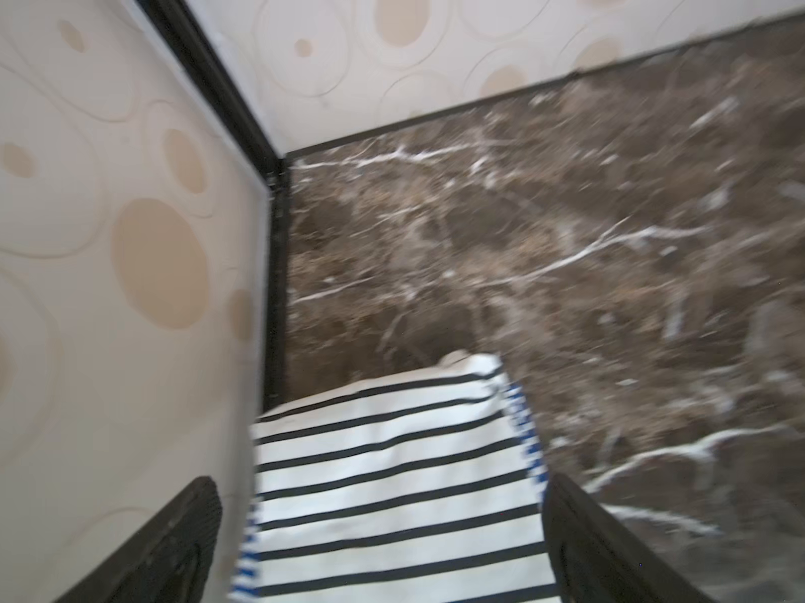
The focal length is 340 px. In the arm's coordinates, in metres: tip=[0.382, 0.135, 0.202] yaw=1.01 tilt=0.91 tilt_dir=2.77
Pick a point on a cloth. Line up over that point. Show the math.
Cloth: at (401, 472)
Where the gripper would land: (431, 474)
Offset right in the image ≈ -0.020 m
Offset up in the image ≈ 0.002 m
Image right, in the arm's axes = (cos(yaw), sin(yaw)) = (cos(1.01), sin(1.01)) = (0.532, 0.847)
Image up, in the arm's axes = (-sin(yaw), cos(yaw)) = (-0.847, 0.532)
Move = offset right × image right + offset up × image up = -0.020 × (0.532, 0.847) + 0.002 × (-0.847, 0.532) = (-0.012, -0.016) m
New position = tip + move = (0.382, 0.135) + (-0.012, -0.016) = (0.370, 0.119) m
Length of the move = √((-0.012)² + (-0.016)²) = 0.02000 m
Already lined up (within 0.02 m)? 0.02000 ≥ 0.02, so no
